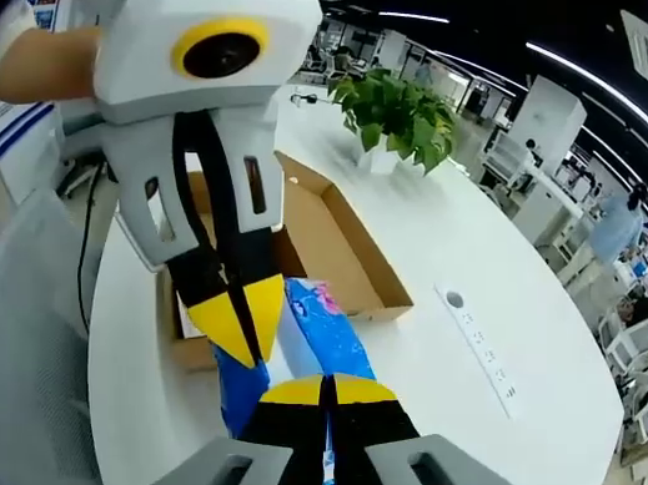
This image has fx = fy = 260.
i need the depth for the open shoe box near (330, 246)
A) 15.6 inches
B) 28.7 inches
A
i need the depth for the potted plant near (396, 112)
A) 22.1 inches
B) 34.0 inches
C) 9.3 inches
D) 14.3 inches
A
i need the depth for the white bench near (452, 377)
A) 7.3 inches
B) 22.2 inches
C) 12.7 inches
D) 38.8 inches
C
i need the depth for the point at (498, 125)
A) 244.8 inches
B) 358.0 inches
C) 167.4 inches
C
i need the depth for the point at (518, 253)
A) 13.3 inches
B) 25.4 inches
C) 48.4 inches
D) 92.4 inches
B
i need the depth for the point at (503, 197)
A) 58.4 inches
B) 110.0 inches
B
